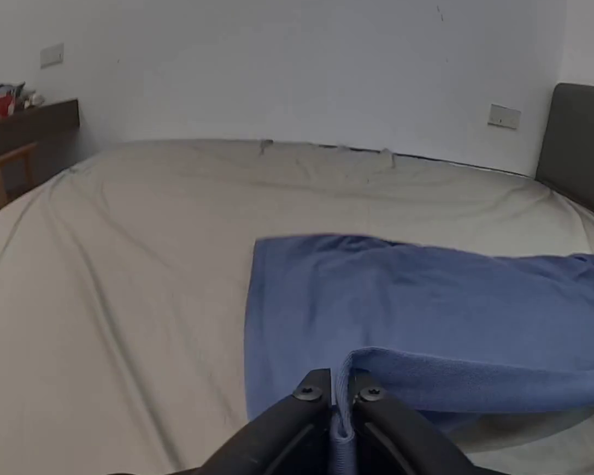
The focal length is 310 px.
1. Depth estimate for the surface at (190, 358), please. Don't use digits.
twelve inches
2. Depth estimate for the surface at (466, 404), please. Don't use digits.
five inches
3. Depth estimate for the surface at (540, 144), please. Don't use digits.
forty-five inches
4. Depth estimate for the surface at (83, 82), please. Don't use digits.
forty-five inches
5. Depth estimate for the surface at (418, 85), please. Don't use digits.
forty-four inches
